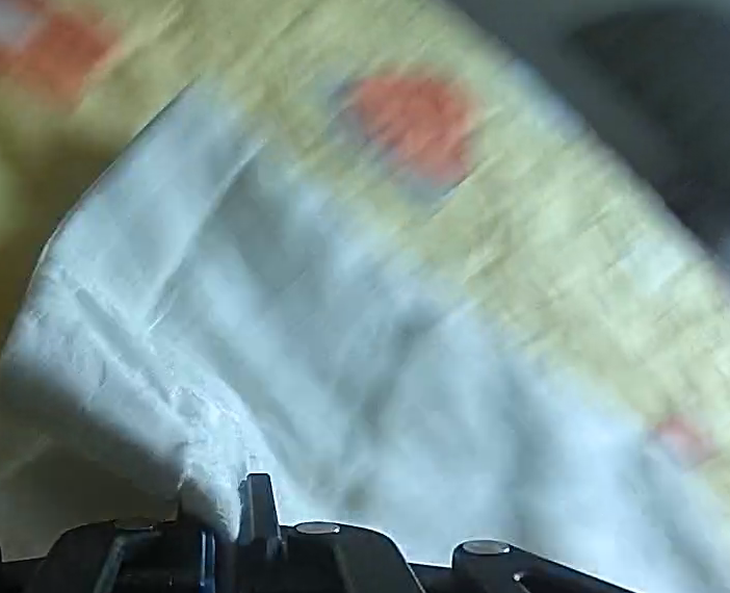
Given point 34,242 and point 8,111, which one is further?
point 8,111

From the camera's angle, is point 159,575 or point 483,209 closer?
point 159,575

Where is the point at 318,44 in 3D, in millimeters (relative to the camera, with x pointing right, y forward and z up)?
(-25, 457, 154)

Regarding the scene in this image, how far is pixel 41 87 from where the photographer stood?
25.1cm

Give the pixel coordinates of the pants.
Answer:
(338,276)

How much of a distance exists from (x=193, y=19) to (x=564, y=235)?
1.000 feet

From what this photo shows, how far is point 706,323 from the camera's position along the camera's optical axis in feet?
2.26

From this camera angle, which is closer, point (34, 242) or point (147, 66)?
point (34, 242)

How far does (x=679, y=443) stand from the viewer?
1.535 feet

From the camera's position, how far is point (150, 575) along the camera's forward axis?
0.09 metres

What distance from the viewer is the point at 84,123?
255 millimetres

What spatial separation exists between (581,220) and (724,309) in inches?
11.18

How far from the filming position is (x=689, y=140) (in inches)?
57.41

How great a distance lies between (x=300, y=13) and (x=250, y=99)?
146 mm

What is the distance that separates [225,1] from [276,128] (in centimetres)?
10.5

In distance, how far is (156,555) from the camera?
0.10 meters

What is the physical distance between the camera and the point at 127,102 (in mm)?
282

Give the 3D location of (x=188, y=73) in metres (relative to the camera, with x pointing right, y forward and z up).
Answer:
(-0.077, 0.332, 0.101)
